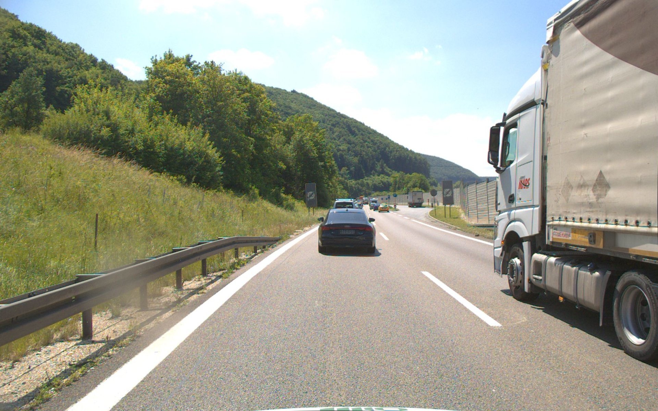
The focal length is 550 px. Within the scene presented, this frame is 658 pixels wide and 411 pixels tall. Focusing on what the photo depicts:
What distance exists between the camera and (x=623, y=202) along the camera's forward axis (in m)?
6.03

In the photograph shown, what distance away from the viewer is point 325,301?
882 cm

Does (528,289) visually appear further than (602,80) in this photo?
Yes

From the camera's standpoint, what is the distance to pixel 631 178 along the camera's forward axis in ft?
19.3

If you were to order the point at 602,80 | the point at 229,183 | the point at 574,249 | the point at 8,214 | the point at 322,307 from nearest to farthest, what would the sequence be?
the point at 602,80
the point at 574,249
the point at 322,307
the point at 8,214
the point at 229,183

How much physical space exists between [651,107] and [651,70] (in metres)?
0.36

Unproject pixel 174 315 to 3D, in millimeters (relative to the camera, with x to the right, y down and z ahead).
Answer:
(-2247, 1514, 7761)

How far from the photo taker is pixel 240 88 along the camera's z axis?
61.4 m

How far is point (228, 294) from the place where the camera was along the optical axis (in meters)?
9.57

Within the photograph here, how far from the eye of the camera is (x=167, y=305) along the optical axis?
27.9ft

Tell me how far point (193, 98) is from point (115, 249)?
4009 cm

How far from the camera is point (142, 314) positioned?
25.6 ft

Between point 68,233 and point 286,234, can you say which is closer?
point 68,233

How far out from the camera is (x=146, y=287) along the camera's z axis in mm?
8553

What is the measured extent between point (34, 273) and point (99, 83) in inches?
1312

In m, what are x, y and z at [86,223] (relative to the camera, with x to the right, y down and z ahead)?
(-6.79, 0.56, 15.15)

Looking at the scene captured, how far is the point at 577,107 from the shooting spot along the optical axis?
706cm

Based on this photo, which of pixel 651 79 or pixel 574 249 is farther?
pixel 574 249

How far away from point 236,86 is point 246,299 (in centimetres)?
5511

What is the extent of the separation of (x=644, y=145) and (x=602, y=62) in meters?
1.31

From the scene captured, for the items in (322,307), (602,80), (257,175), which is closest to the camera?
(602,80)

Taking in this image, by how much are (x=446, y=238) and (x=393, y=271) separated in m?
13.5

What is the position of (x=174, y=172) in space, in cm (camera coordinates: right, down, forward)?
(-1180, -207, 4092)
